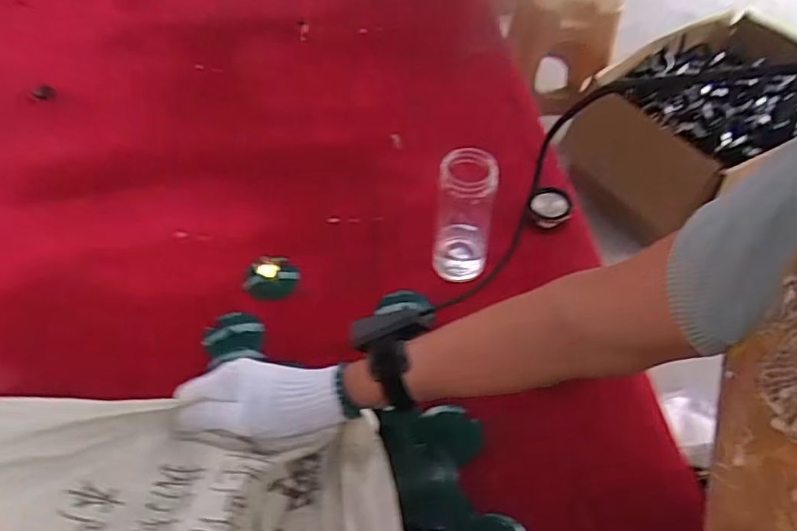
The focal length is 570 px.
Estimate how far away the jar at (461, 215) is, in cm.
75.8
